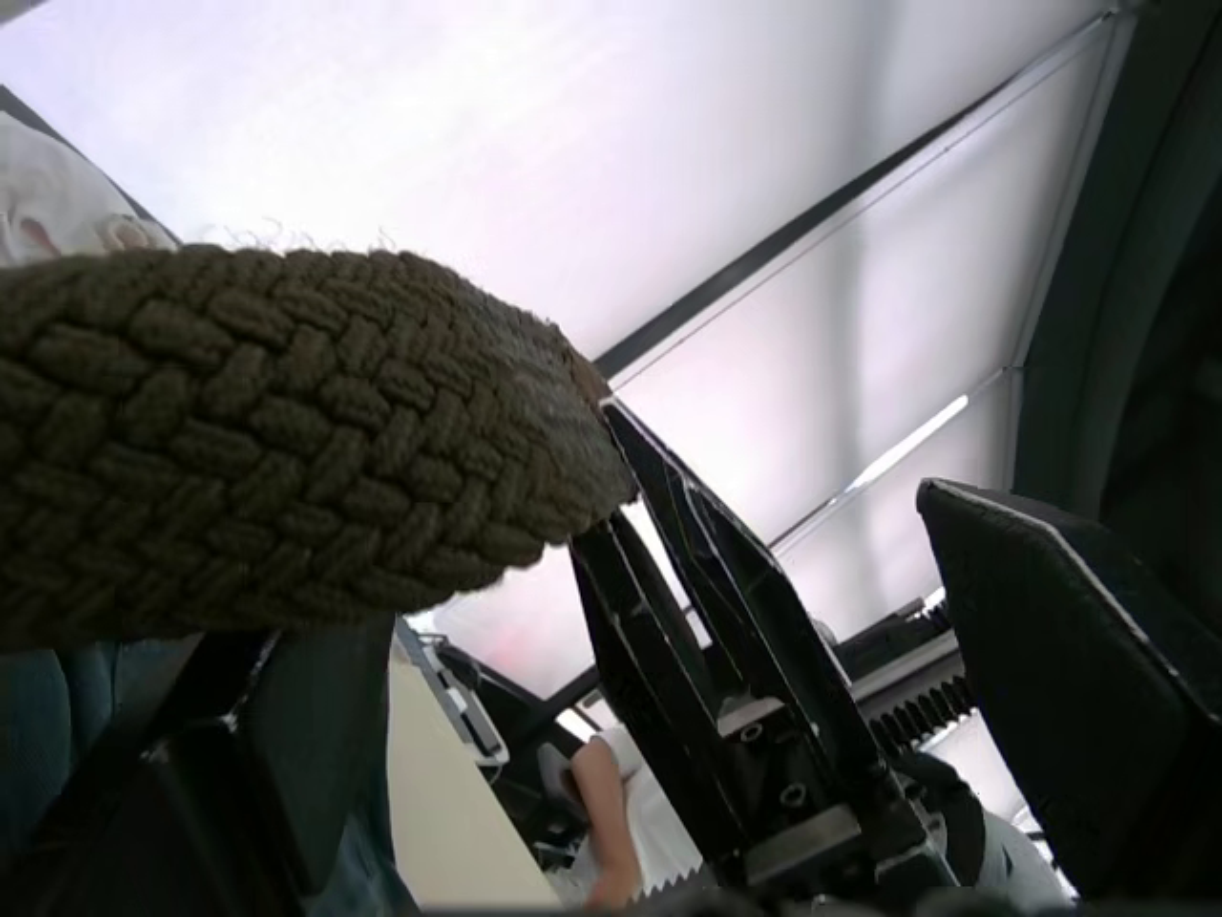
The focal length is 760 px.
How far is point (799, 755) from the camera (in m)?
0.126
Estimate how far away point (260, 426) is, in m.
0.061
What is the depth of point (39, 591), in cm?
6.0
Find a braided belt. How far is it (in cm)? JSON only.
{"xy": [251, 440], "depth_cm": 6.1}
